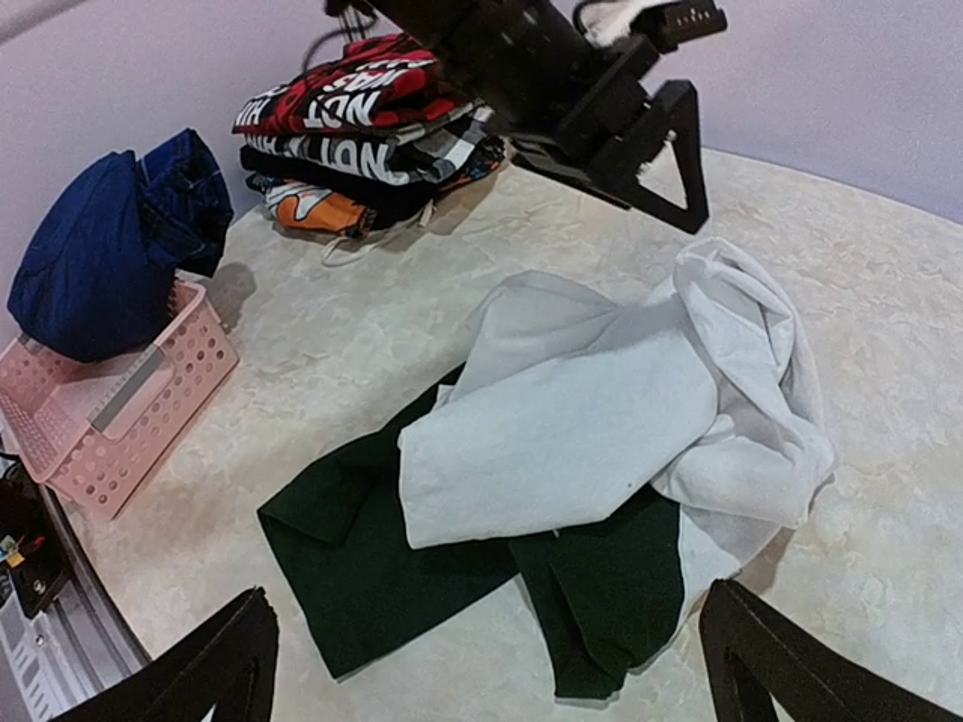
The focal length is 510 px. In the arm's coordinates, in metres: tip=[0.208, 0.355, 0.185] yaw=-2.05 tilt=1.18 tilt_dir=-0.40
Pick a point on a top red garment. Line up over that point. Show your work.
Top red garment: at (385, 89)
Where the gripper would land: (558, 690)
Error right in the image ≈ -0.082 m
Error up in the image ≈ 0.405 m
Image right, in the arm's axes = (cos(yaw), sin(yaw)) = (cos(-2.05), sin(-2.05)) = (-0.461, -0.887)
Image up, in the arm's axes = (-sin(yaw), cos(yaw)) = (0.887, -0.461)
Move = error right × image right + error up × image up = -0.082 × (-0.461, -0.887) + 0.405 × (0.887, -0.461) = (0.397, -0.114) m
New position = tip + move = (0.208, 0.355) + (0.397, -0.114) = (0.605, 0.241) m
Distance to move = √(0.397² + (-0.114)²) = 0.413 m
Lined up to begin with (within 0.02 m)? 0.413 ≥ 0.02, so no
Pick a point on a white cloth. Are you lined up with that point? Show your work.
White cloth: at (583, 391)
Where the gripper would land: (558, 690)
Error right in the image ≈ 0.028 m
Error up in the image ≈ 0.127 m
Image right, in the arm's axes = (cos(yaw), sin(yaw)) = (cos(-2.05), sin(-2.05)) = (-0.461, -0.887)
Image up, in the arm's axes = (-sin(yaw), cos(yaw)) = (0.887, -0.461)
Move = error right × image right + error up × image up = 0.028 × (-0.461, -0.887) + 0.127 × (0.887, -0.461) = (0.100, -0.083) m
New position = tip + move = (0.208, 0.355) + (0.100, -0.083) = (0.308, 0.272) m
Distance to move = √(0.100² + (-0.083)²) = 0.130 m
Lined up (within 0.02 m)? 0.130 ≥ 0.02, so no
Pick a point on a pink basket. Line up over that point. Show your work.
Pink basket: at (92, 427)
Where the gripper would land: (558, 690)
Error right in the image ≈ -0.309 m
Error up in the image ≈ 0.143 m
Image right, in the arm's axes = (cos(yaw), sin(yaw)) = (cos(-2.05), sin(-2.05)) = (-0.461, -0.887)
Image up, in the arm's axes = (-sin(yaw), cos(yaw)) = (0.887, -0.461)
Move = error right × image right + error up × image up = -0.309 × (-0.461, -0.887) + 0.143 × (0.887, -0.461) = (0.269, 0.208) m
New position = tip + move = (0.208, 0.355) + (0.269, 0.208) = (0.477, 0.563) m
Distance to move = √(0.269² + 0.208²) = 0.340 m
Lined up to begin with (within 0.02 m)? 0.340 ≥ 0.02, so no
